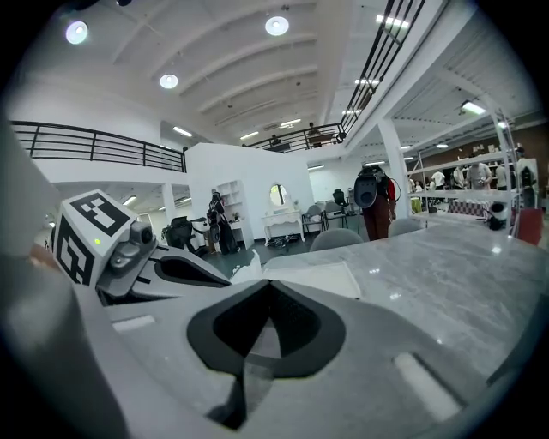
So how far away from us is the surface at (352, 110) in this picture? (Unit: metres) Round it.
3.0 metres.
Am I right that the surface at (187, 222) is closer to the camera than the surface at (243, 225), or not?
Yes.
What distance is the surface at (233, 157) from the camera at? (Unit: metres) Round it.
3.5 metres.
